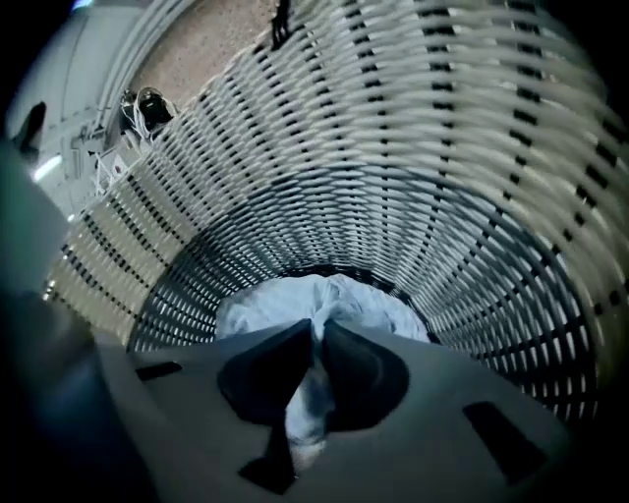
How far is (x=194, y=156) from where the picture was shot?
0.13 m

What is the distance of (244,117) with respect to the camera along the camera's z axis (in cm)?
11.6

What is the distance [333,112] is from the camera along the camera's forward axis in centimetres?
9.4
